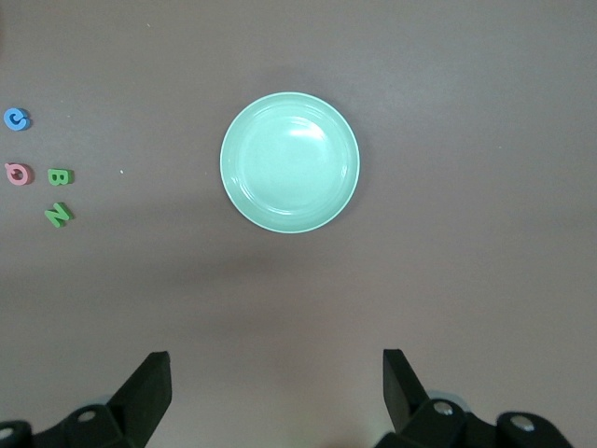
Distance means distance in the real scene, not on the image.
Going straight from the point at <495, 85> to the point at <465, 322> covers 361mm.
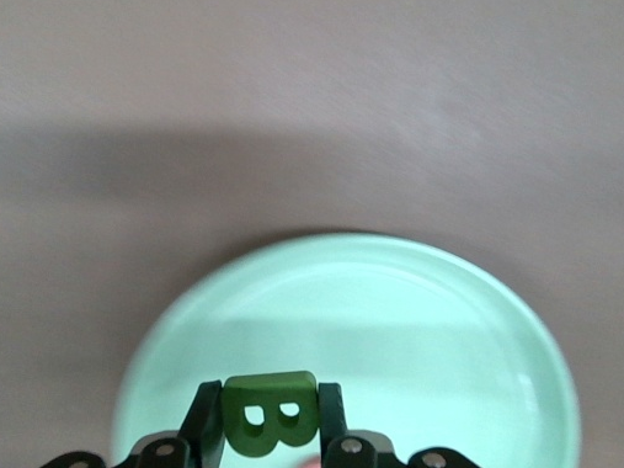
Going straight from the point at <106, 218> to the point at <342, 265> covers 105mm.
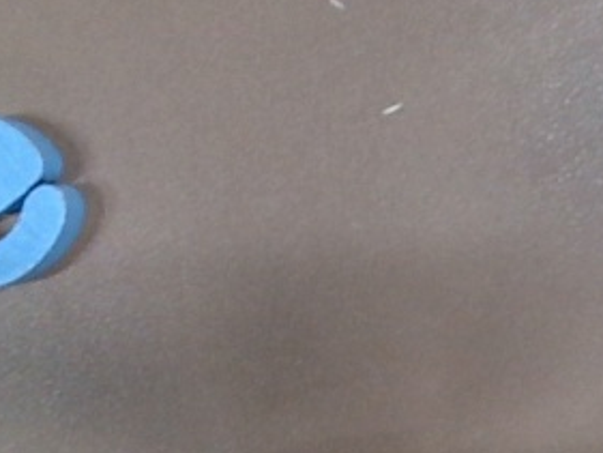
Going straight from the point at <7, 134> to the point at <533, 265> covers 99mm.
